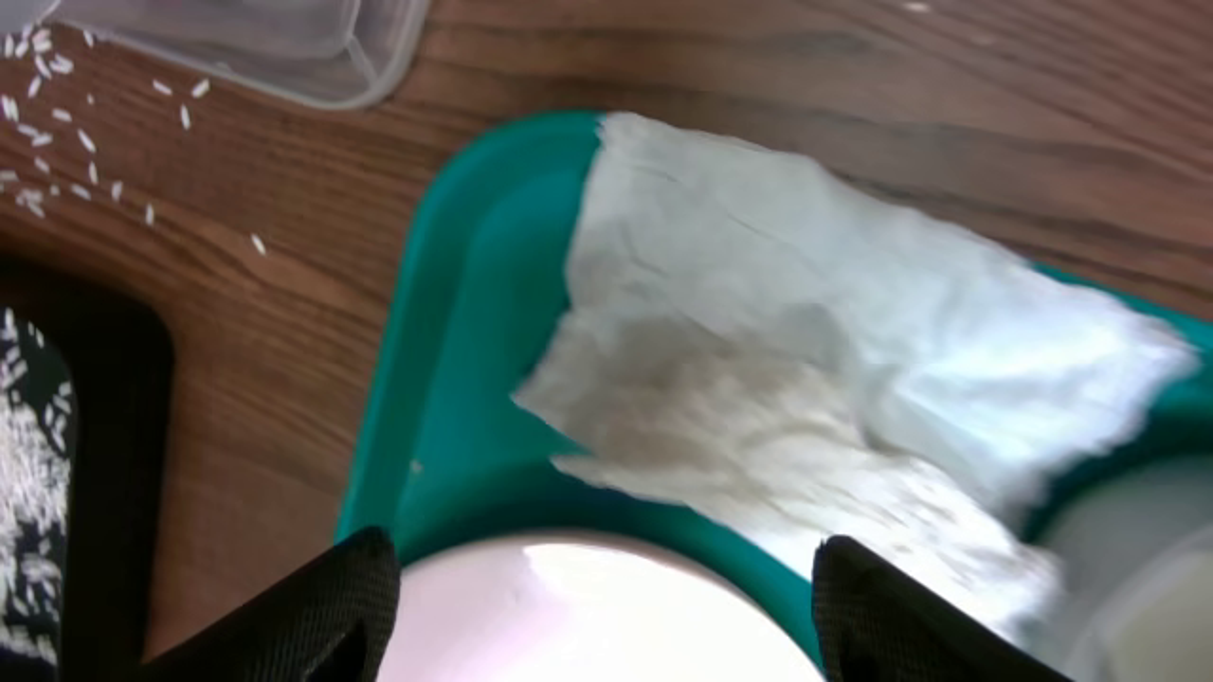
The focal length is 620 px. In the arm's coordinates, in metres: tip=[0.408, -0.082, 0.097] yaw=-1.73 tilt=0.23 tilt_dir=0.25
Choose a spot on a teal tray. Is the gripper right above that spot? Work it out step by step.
Teal tray: pixel (457, 482)
Spot straight below the gripper: (635, 384)
Gap right in the image ≈ -0.059 m
Gap up in the image ≈ -0.041 m
Image right, in the arm's axes = (cos(yaw), sin(yaw)) = (cos(-1.73), sin(-1.73)) = (-0.159, -0.987)
Image up, in the arm's axes = (-sin(yaw), cos(yaw)) = (0.987, -0.159)
Move = gap right * image right + gap up * image up = -0.059 * (-0.159, -0.987) + (-0.041) * (0.987, -0.159) = (-0.031, 0.065) m
Target = tip + move = (0.408, -0.082) + (-0.031, 0.065) = (0.377, -0.017) m
Distance to move = sqrt((-0.031)^2 + 0.065^2) = 0.072 m
Lined up (within 0.02 m)? 0.072 >= 0.02, so no
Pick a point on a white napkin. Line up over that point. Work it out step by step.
White napkin: pixel (999, 370)
Spot straight below the gripper: (635, 384)
Gap right in the image ≈ 0.101 m
Gap up in the image ≈ 0.008 m
Image right, in the arm's axes = (cos(yaw), sin(yaw)) = (cos(-1.73), sin(-1.73)) = (-0.159, -0.987)
Image up, in the arm's axes = (-sin(yaw), cos(yaw)) = (0.987, -0.159)
Move = gap right * image right + gap up * image up = 0.101 * (-0.159, -0.987) + 0.008 * (0.987, -0.159) = (-0.008, -0.101) m
Target = tip + move = (0.408, -0.082) + (-0.008, -0.101) = (0.400, -0.183) m
Distance to move = sqrt((-0.008)^2 + (-0.101)^2) = 0.101 m
Lined up before the move (within 0.02 m)? 0.101 >= 0.02, so no
